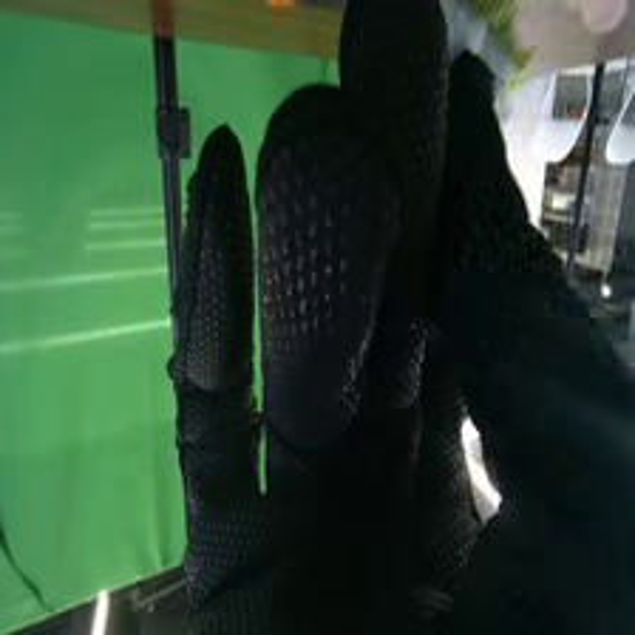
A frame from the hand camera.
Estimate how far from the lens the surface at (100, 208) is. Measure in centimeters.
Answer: 101.6
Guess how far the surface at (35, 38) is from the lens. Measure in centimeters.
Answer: 88.9
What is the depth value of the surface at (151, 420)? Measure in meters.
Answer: 1.204
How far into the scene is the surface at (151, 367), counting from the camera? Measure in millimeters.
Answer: 1165
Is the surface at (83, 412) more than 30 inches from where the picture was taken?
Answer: yep
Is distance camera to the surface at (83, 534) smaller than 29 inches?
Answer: nope
